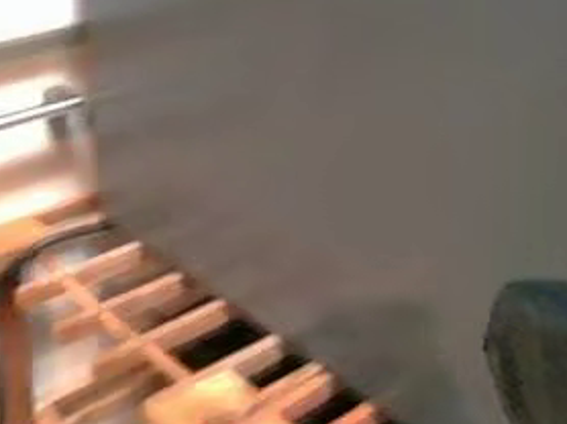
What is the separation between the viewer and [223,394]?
1.438 ft

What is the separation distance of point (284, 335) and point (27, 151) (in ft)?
0.66

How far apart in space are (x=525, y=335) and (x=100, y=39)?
512 millimetres

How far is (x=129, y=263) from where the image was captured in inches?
22.19

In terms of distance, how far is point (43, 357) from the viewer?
0.60 m

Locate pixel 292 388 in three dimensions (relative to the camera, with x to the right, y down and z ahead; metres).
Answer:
(0.004, 0.096, 0.459)

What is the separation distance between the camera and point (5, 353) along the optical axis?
567 millimetres

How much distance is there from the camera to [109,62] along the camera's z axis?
563 millimetres

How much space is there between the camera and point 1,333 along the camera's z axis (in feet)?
1.83

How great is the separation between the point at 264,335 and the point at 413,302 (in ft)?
0.46

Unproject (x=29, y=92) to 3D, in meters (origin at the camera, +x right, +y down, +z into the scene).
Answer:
(-0.159, -0.075, 0.510)

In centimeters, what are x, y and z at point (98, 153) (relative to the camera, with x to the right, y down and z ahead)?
(-14.0, -4.4, 61.9)

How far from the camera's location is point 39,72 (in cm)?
50.8

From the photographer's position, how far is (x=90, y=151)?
0.56 m

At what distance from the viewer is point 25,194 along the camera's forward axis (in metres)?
0.54
